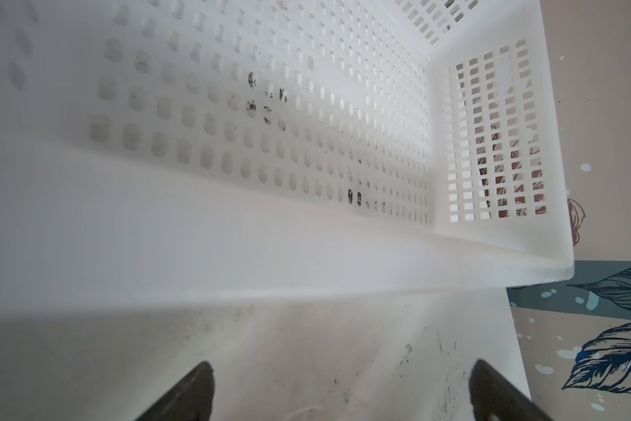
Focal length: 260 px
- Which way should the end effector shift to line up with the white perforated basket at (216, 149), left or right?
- For the white perforated basket at (216, 149), it's left.
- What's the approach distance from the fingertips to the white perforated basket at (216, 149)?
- Close to 7.4 centimetres.
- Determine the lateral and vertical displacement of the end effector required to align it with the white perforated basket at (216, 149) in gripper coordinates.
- The gripper should go 6.4 centimetres left and 6.0 centimetres up.
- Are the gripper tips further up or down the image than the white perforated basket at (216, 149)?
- The gripper tips are further down in the image.
